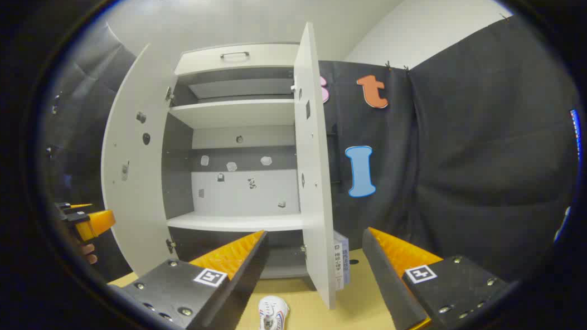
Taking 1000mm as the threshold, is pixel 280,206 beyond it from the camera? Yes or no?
no
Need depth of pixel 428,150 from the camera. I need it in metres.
0.883m
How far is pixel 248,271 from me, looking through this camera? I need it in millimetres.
93mm
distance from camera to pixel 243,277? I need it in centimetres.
8.4cm
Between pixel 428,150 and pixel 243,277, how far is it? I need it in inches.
47.1in
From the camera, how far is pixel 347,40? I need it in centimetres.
171.2cm
